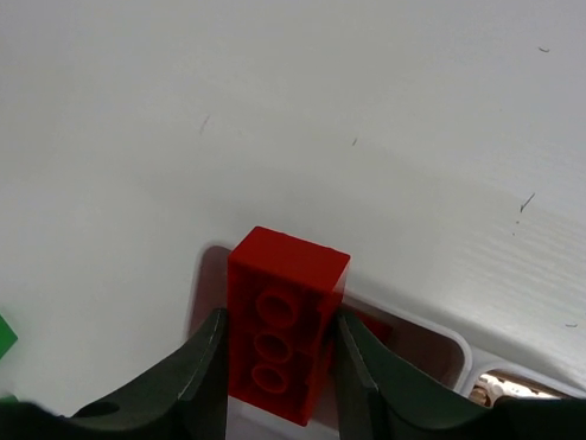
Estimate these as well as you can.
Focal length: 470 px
| the surface at column 261, row 16 camera range (cm) | 32.5 |
| the surface at column 108, row 127 camera range (cm) | 33.8 |
| the surface at column 397, row 345 observed depth (cm) | 14.7 |
| 3D dist the surface at column 193, row 301 to the surface at column 30, row 301 (cm) | 22.1 |
| the surface at column 193, row 301 camera range (cm) | 17.0 |
| the surface at column 30, row 301 z distance from camera (cm) | 32.8 |
| the surface at column 502, row 75 distance to camera (cm) | 28.1 |
| camera-to-surface at column 197, row 142 distance (cm) | 31.9 |
